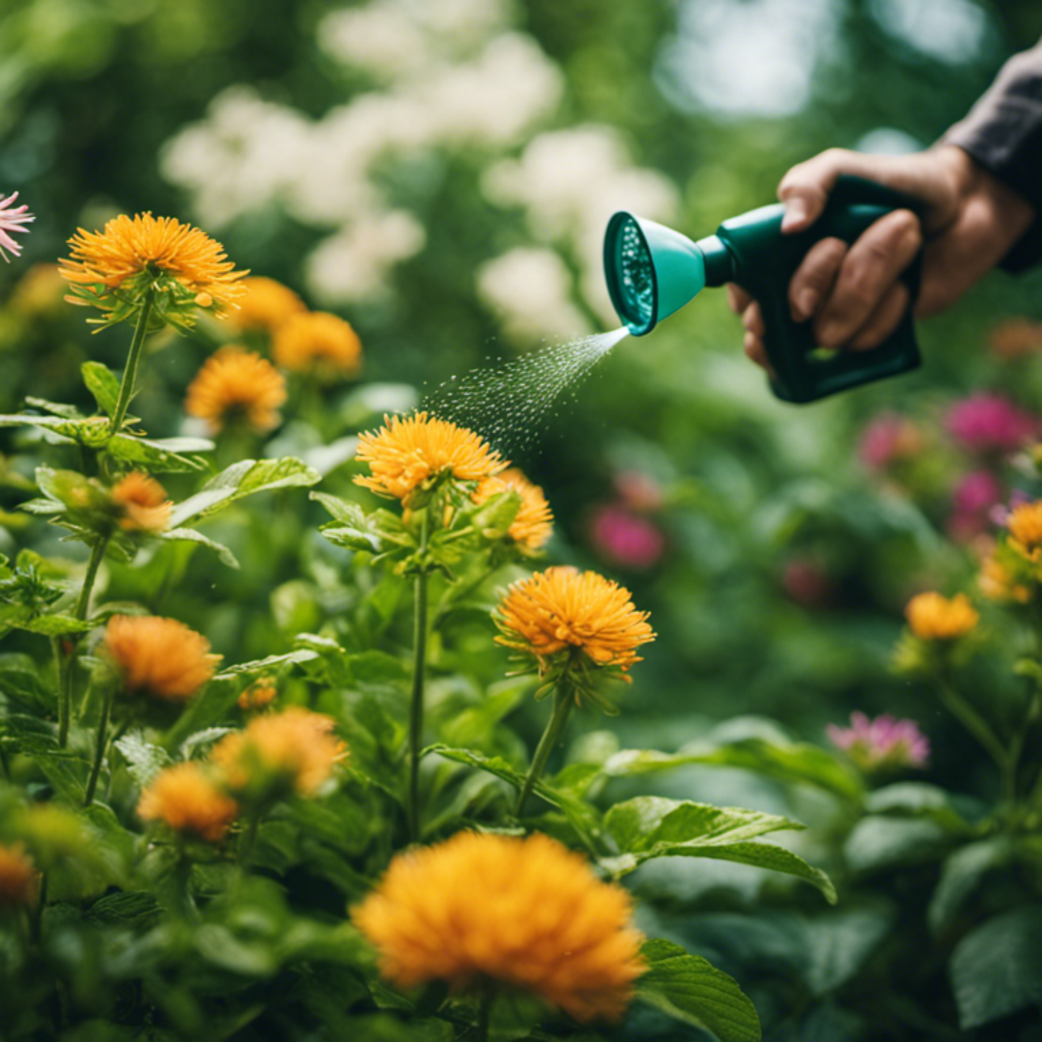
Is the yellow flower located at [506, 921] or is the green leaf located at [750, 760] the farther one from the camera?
The green leaf.
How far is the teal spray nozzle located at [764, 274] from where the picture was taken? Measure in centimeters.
Approximately 59.9 cm.
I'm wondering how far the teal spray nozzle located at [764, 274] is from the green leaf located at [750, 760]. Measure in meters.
Approximately 0.229 m.
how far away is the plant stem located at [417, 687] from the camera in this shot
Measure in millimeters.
Approximately 483 mm.
